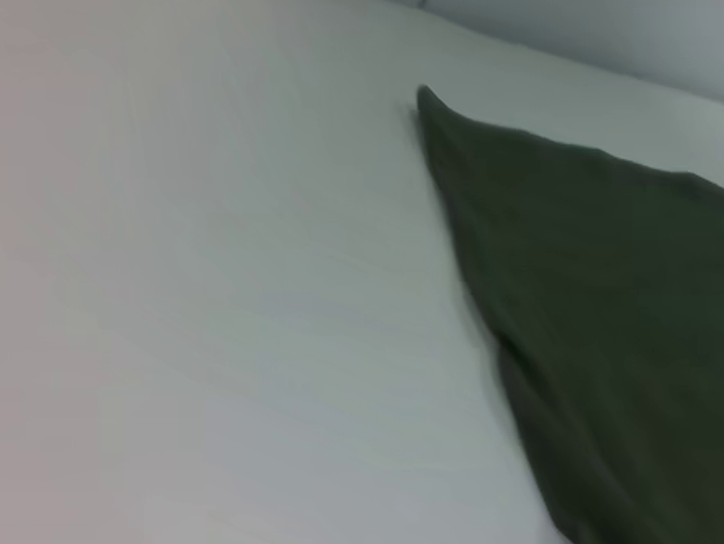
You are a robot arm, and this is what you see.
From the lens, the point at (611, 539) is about 32.1 cm away.
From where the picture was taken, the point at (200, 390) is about 32.5 cm away.
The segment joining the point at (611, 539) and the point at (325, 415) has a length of 10.1 cm.
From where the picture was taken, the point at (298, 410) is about 33.3 cm away.
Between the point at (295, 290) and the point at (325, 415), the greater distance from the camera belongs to the point at (295, 290).
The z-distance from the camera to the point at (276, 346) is 36.1 cm.
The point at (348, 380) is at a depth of 35.6 cm.
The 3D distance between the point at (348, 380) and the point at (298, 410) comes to 2.9 cm.
